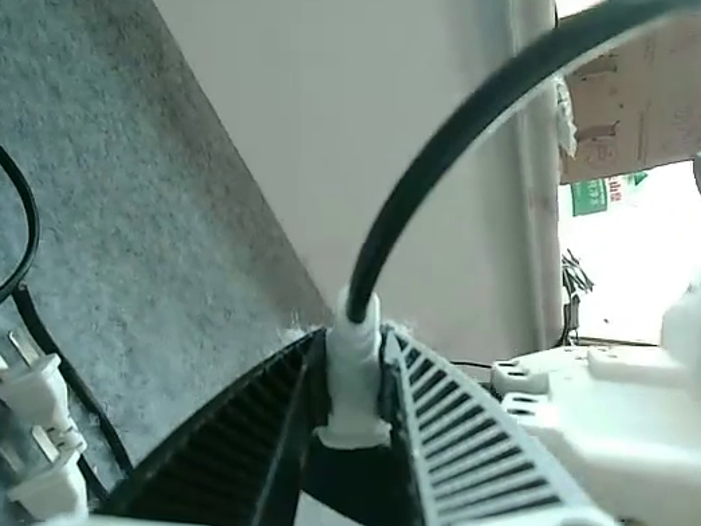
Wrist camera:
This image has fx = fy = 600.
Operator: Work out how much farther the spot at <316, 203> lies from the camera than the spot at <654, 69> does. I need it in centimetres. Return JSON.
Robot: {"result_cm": 12.2}
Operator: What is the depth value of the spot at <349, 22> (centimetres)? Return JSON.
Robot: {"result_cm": 46.5}
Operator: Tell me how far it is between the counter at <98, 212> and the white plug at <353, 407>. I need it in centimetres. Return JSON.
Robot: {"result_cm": 23.9}
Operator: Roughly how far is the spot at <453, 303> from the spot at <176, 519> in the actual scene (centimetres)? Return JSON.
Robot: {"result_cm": 71.6}
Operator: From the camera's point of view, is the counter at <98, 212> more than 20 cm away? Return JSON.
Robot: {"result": true}
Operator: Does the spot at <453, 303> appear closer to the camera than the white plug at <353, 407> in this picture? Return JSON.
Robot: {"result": false}
